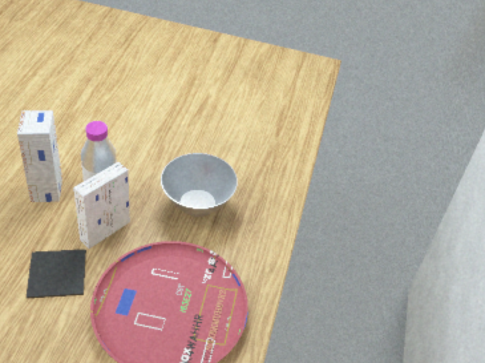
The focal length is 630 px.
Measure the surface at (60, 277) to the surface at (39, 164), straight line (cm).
17

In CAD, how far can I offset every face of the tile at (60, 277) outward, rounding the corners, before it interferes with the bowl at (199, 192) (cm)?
14

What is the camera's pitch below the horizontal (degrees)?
46

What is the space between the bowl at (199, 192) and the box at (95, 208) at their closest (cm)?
5

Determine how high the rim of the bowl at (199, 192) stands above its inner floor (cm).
5

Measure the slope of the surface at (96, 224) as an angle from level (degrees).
90

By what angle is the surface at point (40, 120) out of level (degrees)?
0

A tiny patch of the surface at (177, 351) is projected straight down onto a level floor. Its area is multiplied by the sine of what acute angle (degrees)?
90

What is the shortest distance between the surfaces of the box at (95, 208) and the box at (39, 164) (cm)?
8

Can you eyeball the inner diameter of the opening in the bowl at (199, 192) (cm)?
12

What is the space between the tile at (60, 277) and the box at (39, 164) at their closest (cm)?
10

